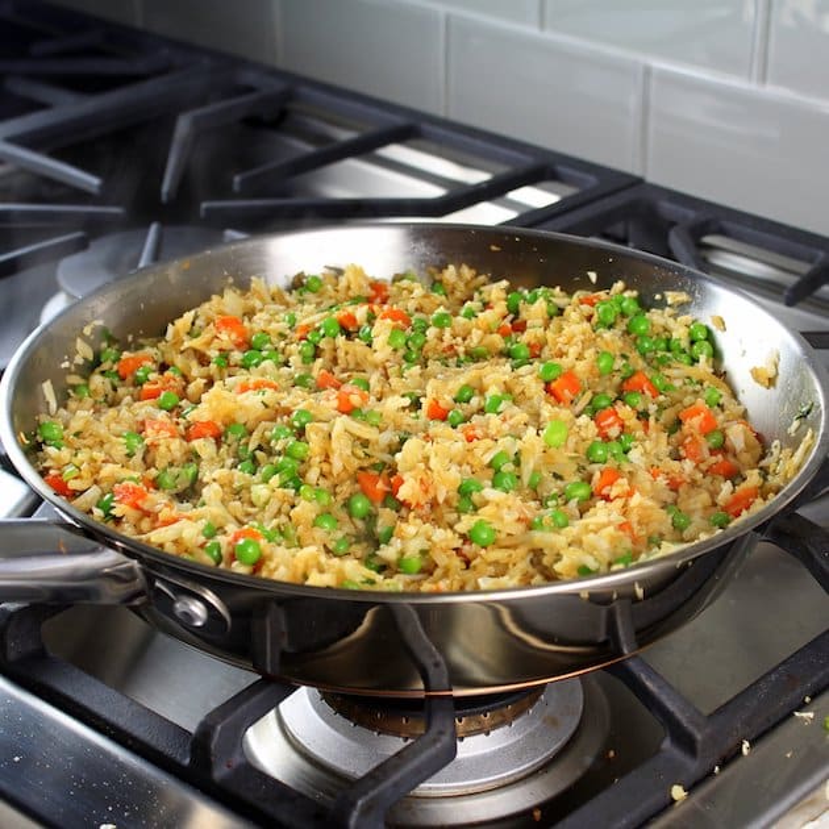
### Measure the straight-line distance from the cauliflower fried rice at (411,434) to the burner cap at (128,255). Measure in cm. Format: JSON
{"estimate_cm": 27.0}

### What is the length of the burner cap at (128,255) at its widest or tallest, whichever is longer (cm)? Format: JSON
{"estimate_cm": 8.2}

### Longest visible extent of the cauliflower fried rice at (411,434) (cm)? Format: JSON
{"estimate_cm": 29.4}

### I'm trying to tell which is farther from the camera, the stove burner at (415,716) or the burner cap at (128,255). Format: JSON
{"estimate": "burner cap"}

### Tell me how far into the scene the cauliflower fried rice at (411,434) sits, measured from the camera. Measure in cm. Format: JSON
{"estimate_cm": 79.8}

